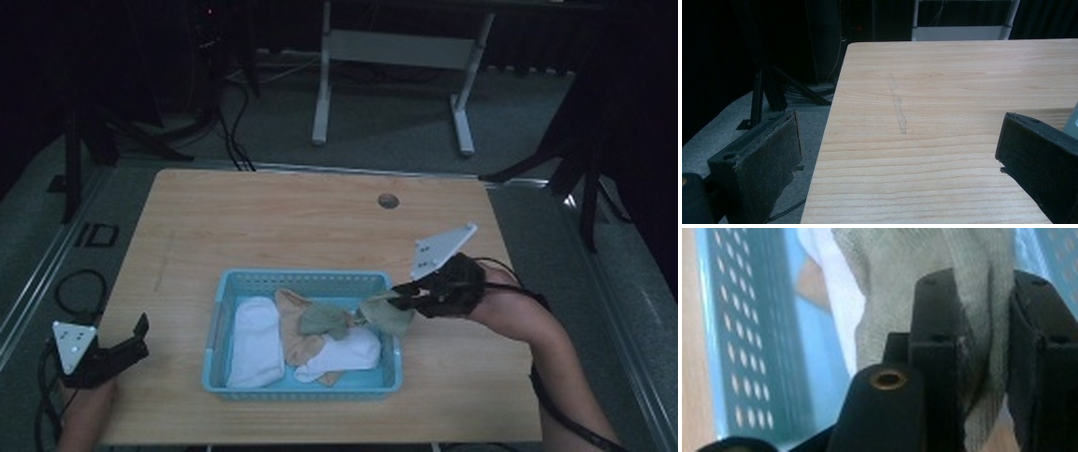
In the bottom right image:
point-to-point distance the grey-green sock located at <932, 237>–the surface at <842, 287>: 6.4 inches
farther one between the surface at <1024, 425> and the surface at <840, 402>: The surface at <840, 402>
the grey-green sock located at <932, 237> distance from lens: 4.6 inches
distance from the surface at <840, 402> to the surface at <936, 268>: 7.2 inches
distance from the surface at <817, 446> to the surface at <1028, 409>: 1.5 inches
